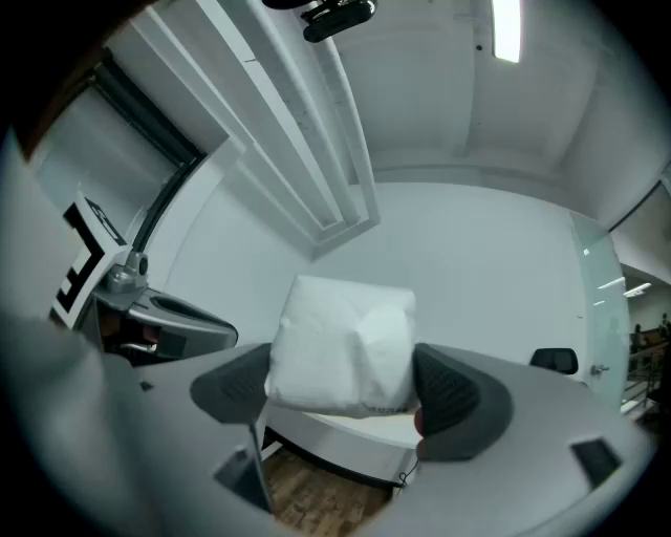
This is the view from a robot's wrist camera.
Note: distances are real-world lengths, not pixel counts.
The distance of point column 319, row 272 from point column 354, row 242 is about 389 millimetres.
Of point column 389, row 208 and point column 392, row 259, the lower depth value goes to point column 392, row 259.
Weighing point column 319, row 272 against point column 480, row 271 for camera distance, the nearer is point column 480, row 271.
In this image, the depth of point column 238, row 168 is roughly 701 millimetres.
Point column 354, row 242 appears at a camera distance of 1315 millimetres.
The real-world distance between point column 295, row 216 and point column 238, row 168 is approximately 537 millimetres.
